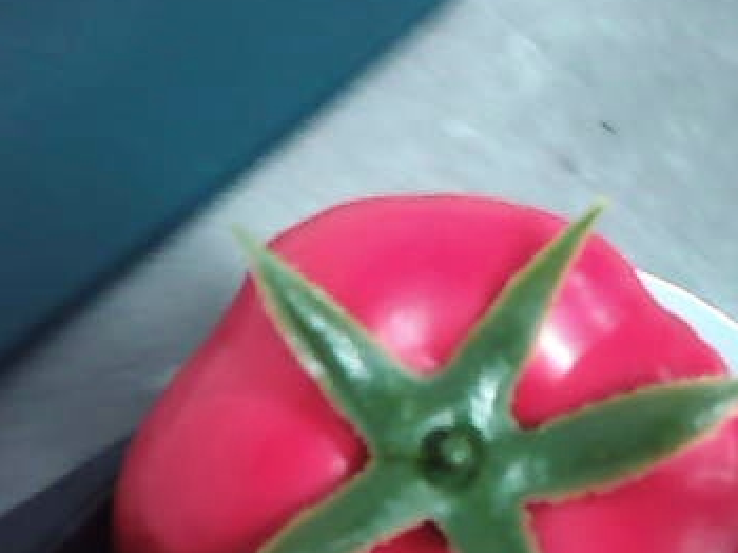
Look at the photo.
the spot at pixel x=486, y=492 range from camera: 10 centimetres
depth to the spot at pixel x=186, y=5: 35 centimetres
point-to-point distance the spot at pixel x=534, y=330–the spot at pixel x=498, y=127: 24 centimetres
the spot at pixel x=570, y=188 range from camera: 32 centimetres
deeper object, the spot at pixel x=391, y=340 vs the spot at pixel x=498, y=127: the spot at pixel x=498, y=127
